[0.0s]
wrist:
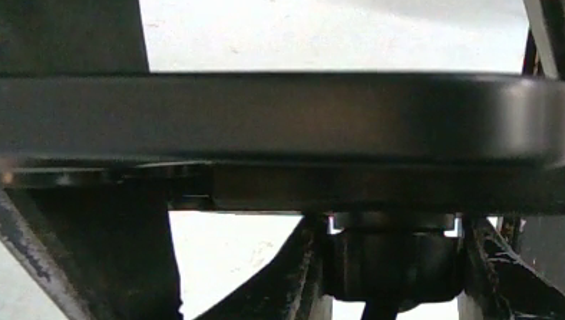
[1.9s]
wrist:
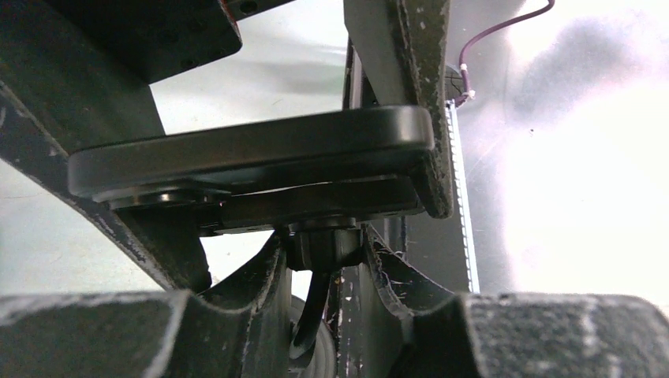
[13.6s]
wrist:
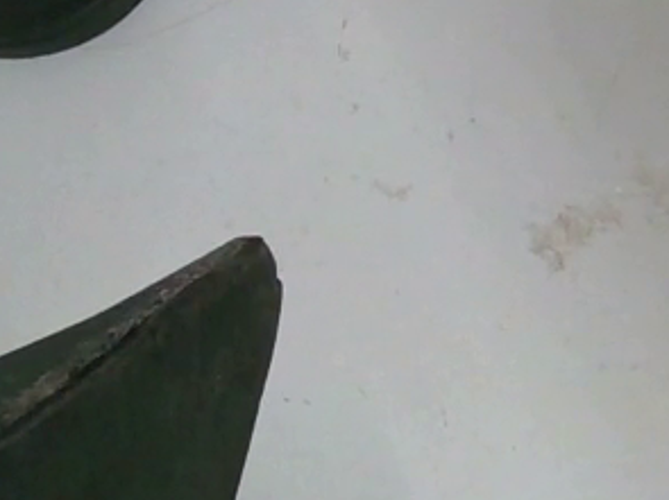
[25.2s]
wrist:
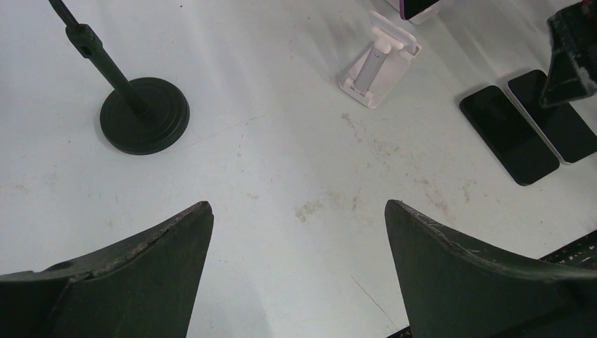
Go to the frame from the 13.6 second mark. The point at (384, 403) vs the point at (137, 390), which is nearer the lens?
The point at (137, 390)
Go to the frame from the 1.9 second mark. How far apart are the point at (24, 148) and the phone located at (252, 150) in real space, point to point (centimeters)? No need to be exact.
5 cm
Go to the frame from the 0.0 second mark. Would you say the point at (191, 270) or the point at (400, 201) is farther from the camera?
The point at (191, 270)
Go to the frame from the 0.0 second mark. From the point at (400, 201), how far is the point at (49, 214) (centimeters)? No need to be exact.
5 cm
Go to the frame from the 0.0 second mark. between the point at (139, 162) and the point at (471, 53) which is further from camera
The point at (471, 53)
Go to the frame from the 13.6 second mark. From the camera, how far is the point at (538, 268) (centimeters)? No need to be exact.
36 cm
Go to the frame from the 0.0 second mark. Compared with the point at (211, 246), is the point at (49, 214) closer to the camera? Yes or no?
Yes
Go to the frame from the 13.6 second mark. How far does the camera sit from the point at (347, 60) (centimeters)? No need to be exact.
39 cm
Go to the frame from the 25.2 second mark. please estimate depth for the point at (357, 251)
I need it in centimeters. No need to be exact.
36 cm
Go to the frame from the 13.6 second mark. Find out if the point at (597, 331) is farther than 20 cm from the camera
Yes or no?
Yes
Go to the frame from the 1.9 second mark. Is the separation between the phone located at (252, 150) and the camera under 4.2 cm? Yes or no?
No
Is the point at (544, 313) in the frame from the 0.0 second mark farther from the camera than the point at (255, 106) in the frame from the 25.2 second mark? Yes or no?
No
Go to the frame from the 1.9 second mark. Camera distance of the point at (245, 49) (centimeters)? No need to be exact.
45 cm
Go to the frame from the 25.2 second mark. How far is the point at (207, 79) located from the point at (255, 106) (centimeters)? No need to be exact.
8 cm
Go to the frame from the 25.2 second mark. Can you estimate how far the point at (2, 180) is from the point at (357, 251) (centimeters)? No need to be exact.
44 cm
